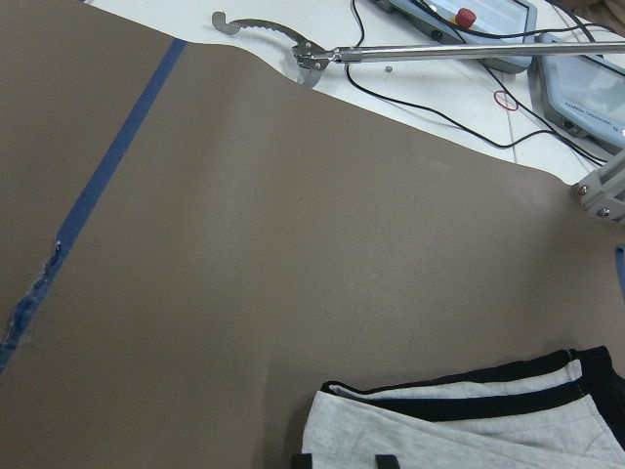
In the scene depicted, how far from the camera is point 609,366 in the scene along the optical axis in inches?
12.22

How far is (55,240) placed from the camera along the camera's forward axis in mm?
242

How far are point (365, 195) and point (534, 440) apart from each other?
188 millimetres

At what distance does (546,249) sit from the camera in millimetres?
364

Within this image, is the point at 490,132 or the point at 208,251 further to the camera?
the point at 490,132

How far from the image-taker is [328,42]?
0.614 m

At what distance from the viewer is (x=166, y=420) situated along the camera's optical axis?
0.214 meters

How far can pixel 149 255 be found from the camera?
255mm

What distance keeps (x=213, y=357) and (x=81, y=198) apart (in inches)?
4.69

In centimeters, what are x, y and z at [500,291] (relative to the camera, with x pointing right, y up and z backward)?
(13.4, -3.9, -32.5)

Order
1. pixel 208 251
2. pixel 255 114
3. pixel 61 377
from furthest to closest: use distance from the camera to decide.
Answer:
pixel 255 114 > pixel 208 251 > pixel 61 377

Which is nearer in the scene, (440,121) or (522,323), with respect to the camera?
(522,323)

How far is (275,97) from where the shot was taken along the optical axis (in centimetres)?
35.8

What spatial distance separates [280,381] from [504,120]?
556mm

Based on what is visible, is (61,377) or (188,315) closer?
(61,377)

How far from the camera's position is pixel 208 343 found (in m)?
0.239

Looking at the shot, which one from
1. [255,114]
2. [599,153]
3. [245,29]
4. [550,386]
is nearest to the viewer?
[550,386]

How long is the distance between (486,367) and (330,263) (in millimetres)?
119

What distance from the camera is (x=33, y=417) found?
198mm

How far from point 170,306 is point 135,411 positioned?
0.180 ft

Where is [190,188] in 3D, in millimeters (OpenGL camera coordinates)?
(-77, 31, -287)

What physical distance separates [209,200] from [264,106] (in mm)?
103

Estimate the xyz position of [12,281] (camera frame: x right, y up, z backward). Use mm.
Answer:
(-149, -22, -224)
